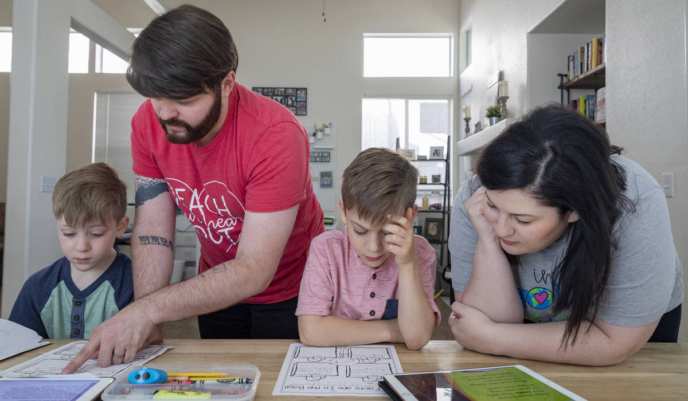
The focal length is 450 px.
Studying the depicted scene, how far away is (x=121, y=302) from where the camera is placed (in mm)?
1231

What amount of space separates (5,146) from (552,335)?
267 inches

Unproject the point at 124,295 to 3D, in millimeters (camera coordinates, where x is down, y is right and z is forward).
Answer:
(264, -610, 1239)

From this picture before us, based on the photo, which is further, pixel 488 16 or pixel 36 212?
pixel 488 16

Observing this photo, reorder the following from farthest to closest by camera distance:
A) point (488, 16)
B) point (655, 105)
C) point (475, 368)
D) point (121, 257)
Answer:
1. point (488, 16)
2. point (655, 105)
3. point (121, 257)
4. point (475, 368)

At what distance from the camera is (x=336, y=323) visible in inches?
37.3

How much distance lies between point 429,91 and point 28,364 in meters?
5.79

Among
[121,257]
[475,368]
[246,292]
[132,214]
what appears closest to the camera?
[475,368]

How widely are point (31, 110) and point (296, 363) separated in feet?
8.36

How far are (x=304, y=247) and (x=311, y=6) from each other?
17.9ft

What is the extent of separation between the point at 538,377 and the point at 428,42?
236 inches

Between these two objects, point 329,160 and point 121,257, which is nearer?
point 121,257

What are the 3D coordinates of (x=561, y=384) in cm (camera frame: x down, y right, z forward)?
(30, 35, 73)

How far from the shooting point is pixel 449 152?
5027mm

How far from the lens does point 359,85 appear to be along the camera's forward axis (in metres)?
6.00

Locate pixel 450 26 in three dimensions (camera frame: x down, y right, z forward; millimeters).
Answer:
(-2341, 1431, 5988)

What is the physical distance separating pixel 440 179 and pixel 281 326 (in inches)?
195

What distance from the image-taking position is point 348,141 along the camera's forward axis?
19.7ft

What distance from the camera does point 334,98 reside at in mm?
5996

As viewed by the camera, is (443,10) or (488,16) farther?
(443,10)

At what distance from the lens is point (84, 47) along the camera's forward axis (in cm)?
588

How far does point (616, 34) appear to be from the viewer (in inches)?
102

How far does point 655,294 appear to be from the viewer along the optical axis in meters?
0.80
